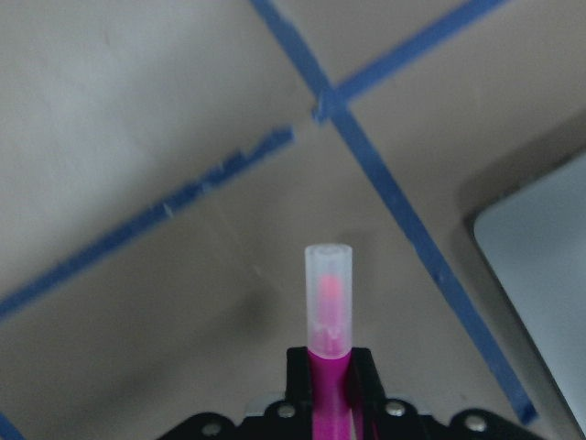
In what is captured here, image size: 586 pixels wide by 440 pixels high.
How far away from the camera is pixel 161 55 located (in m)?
0.19

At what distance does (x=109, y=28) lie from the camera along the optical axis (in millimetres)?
185

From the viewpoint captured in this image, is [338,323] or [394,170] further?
[394,170]

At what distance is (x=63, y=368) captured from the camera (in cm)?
22.2

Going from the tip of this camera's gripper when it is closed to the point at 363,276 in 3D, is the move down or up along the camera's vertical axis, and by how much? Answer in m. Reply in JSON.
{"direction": "up", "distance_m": 0.030}

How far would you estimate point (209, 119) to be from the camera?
19.4 centimetres

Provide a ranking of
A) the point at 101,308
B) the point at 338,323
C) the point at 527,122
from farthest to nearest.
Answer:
1. the point at 101,308
2. the point at 527,122
3. the point at 338,323

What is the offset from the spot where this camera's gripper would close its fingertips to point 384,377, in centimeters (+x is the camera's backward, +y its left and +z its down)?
(-6.3, -3.4, 2.4)

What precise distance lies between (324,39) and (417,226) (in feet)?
0.32

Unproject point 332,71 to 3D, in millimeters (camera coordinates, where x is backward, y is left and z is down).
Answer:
(-189, -17, -67)

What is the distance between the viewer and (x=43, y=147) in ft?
0.64

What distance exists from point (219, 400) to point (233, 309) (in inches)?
2.09

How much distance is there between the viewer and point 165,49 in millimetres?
187

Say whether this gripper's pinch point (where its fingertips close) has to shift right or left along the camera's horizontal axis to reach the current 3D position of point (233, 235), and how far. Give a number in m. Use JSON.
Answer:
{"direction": "left", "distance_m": 0.042}

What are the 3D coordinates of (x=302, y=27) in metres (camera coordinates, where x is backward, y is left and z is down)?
(-0.185, -0.003, -0.084)

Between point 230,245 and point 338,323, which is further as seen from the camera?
point 230,245

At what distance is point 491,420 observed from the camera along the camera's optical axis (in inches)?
4.14

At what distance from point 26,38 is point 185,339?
0.16 metres

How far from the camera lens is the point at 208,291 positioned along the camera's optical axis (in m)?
0.21

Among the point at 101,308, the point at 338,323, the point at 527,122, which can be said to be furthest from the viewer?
the point at 101,308

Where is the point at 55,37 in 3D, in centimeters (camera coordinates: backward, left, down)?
(-18.5, 10.5, -8.1)

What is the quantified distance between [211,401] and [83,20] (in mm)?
194

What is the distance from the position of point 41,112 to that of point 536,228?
0.23m

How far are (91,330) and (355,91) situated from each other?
17.6 centimetres

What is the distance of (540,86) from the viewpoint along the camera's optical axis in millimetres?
190

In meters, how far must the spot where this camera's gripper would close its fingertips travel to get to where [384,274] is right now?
0.07
